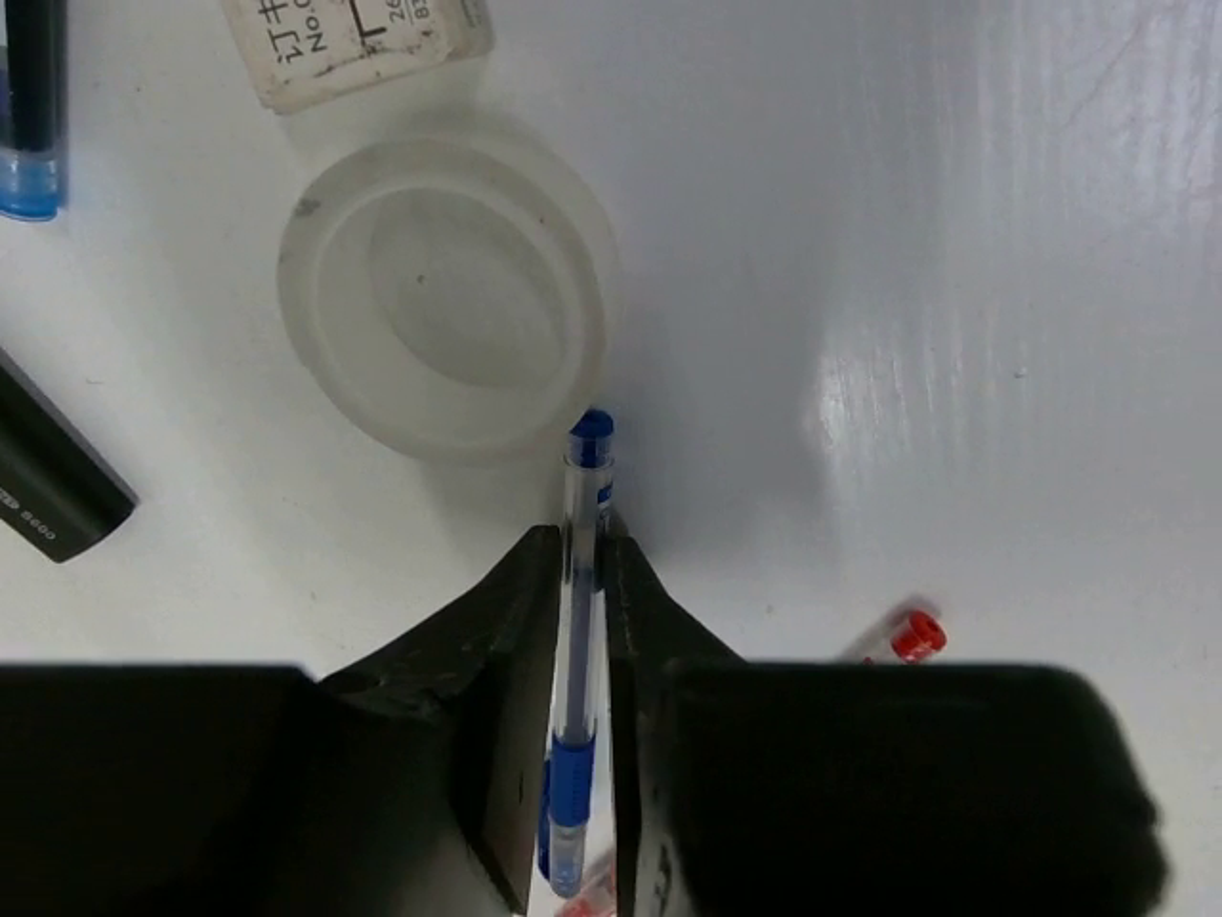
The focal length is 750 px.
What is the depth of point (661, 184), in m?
0.114
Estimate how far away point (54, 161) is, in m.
0.124
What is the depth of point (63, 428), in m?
0.157
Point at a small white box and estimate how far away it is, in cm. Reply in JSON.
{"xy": [312, 52], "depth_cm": 9.8}
